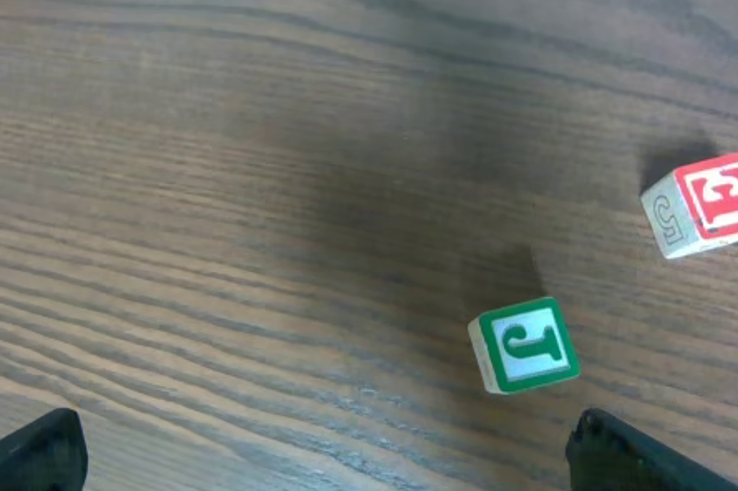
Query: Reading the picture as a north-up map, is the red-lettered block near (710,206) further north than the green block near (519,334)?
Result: yes
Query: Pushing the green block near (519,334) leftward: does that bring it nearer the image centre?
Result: yes
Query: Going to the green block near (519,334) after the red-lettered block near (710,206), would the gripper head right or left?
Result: left
